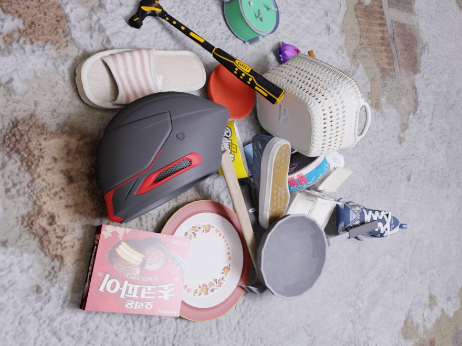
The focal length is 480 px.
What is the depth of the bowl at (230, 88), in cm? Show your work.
Edges: (208, 77), (251, 111)
Actual size across the line of sight ≈ 11.6 cm
Size in the image = √((251 − 208)² + (111 − 77)²) = 55 px
Depth = focal length × actual size ÷ size in the image = 480 × 11.6 ÷ 55 = 101.2 cm
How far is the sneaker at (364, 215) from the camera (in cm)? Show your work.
Edges: (336, 208), (406, 228)
Actual size across the line of sight ≈ 18.7 cm
Size in the image = √((406 − 336)² + (228 − 208)²) = 73 px
Depth = focal length × actual size ÷ size in the image = 480 × 18.7 ÷ 73 = 123.0 cm
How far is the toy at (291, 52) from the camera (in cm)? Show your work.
Edges: (279, 59), (311, 50)
Actual size across the line of sight ≈ 8.2 cm
Size in the image = √((311 − 279)² + (59 − 50)²) = 33 px
Depth = focal length × actual size ÷ size in the image = 480 × 8.2 ÷ 33 = 119.3 cm
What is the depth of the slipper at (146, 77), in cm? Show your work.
Edges: (77, 87), (200, 60)
Actual size across the line of sight ≈ 23.0 cm
Size in the image = √((200 − 77)² + (87 − 60)²) = 126 px
Depth = focal length × actual size ÷ size in the image = 480 × 23.0 ÷ 126 = 87.6 cm
